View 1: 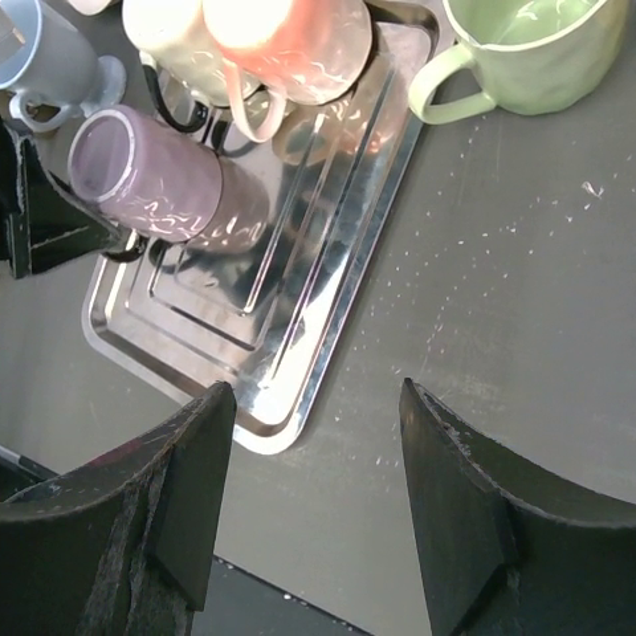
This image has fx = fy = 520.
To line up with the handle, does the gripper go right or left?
right
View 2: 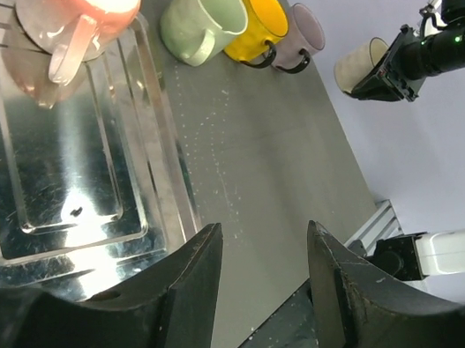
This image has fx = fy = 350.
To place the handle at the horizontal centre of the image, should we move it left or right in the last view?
right
